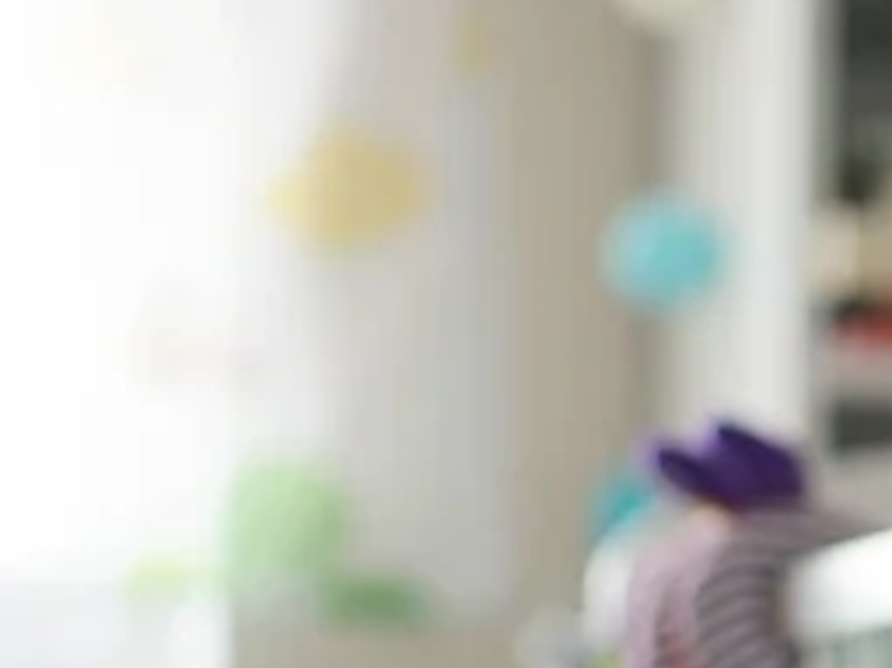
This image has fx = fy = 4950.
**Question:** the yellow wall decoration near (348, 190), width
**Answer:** 0.4 ft

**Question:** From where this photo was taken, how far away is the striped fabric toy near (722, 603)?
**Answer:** 8.1 ft

